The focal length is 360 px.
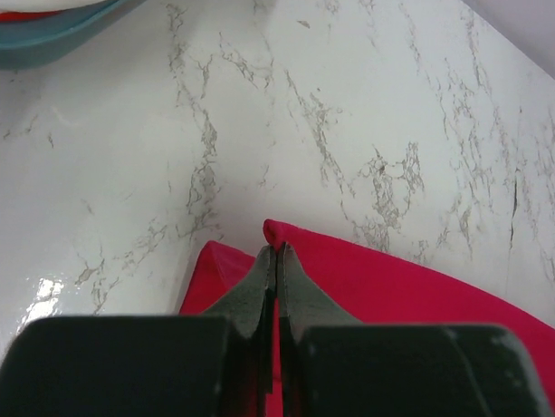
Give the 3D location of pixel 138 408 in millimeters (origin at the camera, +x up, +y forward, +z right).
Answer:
(-17, 29, -12)

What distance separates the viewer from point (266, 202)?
10.38 inches

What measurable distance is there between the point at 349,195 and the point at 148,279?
0.169 meters

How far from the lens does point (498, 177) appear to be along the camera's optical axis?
0.387 m

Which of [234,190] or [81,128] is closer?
[81,128]

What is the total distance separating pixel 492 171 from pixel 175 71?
341 mm

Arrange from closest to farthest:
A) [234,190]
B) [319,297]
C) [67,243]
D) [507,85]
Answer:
1. [319,297]
2. [67,243]
3. [234,190]
4. [507,85]

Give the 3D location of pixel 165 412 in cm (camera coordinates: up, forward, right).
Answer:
(-1.7, 2.9, -0.9)

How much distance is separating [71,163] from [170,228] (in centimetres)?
7.1

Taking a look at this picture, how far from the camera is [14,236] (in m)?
0.196

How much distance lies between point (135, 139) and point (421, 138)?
0.859 ft

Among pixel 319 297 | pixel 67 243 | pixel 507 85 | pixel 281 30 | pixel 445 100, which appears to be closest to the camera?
pixel 319 297

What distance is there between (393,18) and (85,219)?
34.5cm

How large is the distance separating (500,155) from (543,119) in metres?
0.119

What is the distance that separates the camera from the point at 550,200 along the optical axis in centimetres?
42.2

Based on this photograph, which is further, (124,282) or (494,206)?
(494,206)

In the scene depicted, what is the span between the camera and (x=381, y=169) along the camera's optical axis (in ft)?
1.039

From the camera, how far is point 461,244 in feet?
1.123

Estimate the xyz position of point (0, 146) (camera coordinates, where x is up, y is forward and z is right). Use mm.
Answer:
(35, 201, -157)

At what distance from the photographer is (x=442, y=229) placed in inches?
13.19

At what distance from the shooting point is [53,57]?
0.220 meters

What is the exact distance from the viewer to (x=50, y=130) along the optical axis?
8.39 inches

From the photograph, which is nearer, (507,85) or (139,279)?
(139,279)
